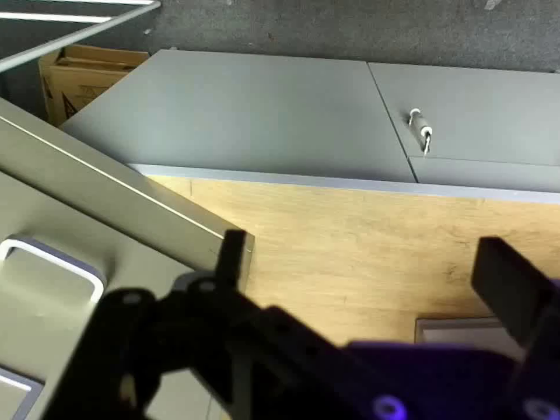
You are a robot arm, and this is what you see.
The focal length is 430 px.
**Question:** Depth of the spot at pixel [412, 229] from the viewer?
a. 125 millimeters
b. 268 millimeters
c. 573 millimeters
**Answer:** c.

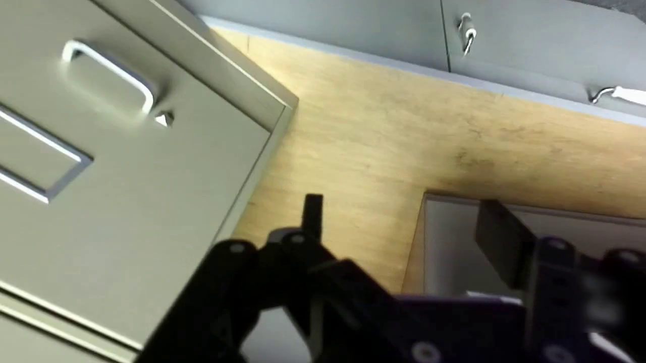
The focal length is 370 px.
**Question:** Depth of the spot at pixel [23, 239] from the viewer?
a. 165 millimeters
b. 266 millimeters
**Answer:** b.

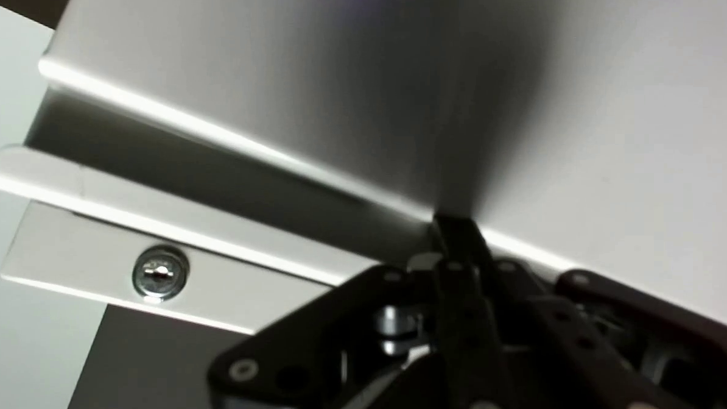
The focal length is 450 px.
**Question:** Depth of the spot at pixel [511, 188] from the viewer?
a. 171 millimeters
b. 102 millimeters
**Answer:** a.

